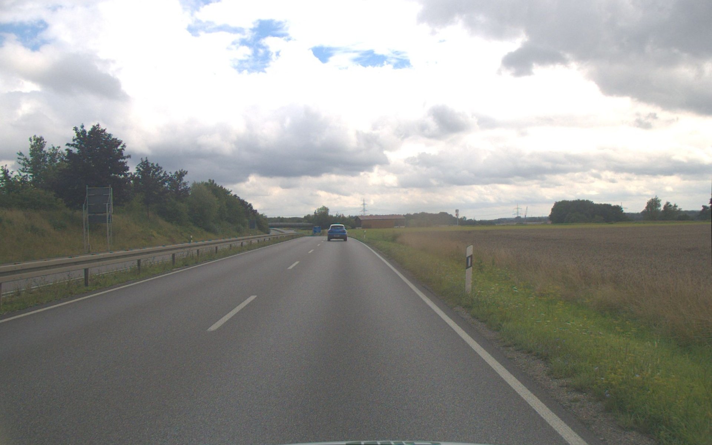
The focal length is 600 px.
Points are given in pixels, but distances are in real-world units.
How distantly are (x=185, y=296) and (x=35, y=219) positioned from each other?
44347 millimetres

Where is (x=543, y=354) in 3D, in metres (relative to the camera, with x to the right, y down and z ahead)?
(2.13, 1.51, 7.00)

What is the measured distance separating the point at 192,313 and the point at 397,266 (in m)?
11.8

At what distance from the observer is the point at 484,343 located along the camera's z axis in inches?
301

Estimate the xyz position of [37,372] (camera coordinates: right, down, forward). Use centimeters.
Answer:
(-338, 152, 623)

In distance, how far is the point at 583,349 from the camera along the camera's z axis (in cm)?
697

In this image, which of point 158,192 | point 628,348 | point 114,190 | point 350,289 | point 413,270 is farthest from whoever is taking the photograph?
point 158,192

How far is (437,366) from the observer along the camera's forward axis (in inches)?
254

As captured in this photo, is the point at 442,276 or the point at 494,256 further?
the point at 494,256

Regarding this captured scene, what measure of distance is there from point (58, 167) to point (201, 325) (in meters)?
64.2

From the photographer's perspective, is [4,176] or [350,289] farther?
[4,176]

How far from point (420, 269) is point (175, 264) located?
9.81 meters

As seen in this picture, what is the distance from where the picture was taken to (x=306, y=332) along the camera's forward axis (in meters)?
8.44

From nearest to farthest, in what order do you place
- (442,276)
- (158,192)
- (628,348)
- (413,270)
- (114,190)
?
(628,348), (442,276), (413,270), (114,190), (158,192)

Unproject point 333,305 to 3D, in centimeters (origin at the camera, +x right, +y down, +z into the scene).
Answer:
(-52, 153, 1116)

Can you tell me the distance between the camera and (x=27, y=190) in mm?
59778

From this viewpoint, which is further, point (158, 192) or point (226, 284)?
point (158, 192)

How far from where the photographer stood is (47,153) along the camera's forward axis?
6345 centimetres

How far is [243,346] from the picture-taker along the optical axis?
7492mm

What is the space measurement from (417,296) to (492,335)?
3.99 meters

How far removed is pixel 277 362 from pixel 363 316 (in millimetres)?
3416

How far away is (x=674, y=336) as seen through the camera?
8936mm

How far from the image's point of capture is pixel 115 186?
178ft
